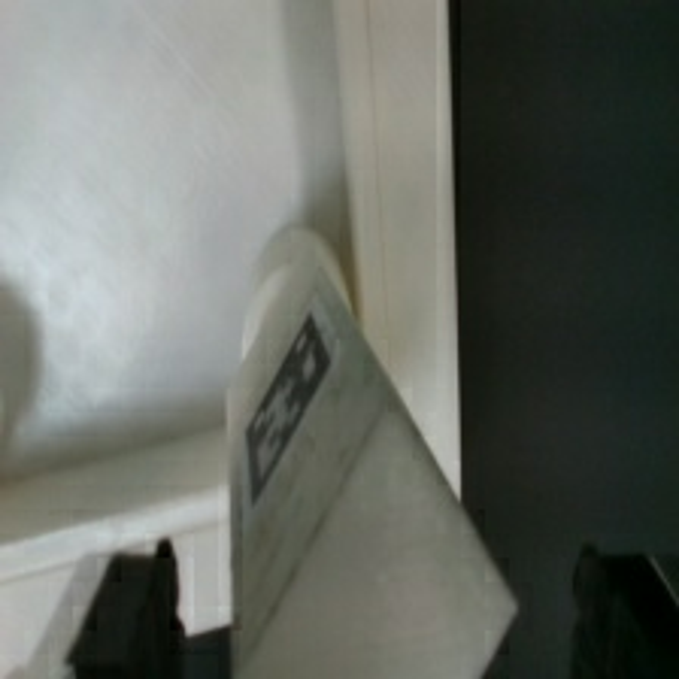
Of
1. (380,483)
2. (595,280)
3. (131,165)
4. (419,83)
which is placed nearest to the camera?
(380,483)

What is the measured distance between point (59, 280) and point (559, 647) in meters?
0.203

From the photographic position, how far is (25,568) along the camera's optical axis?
14.1 cm

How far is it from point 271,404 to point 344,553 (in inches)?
1.34

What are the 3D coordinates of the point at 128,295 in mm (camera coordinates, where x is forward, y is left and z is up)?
(152, 68, 7)

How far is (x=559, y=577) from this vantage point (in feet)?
0.637

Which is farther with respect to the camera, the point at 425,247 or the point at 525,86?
the point at 525,86

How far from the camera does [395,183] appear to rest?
12.9cm

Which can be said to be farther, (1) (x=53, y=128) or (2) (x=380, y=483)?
(1) (x=53, y=128)

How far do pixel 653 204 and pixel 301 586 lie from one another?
0.517ft

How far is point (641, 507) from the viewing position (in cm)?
19.2

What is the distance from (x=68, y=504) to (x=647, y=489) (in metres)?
0.210

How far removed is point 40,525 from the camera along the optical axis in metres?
0.144

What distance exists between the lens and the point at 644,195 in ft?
0.550

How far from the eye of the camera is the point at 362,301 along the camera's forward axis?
0.135m

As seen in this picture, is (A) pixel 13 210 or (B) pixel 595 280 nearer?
(A) pixel 13 210

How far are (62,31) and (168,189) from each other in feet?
0.121

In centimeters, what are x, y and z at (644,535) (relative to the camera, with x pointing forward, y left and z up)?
(19.5, -12.1, -4.6)

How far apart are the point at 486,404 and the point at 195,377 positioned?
0.103 meters

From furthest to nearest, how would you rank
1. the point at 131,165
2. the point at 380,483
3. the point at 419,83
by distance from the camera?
the point at 131,165, the point at 419,83, the point at 380,483

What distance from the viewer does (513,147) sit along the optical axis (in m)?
0.159

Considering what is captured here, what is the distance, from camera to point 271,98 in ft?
0.477

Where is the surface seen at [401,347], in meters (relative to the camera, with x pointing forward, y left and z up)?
(0.138, -0.017, -0.002)
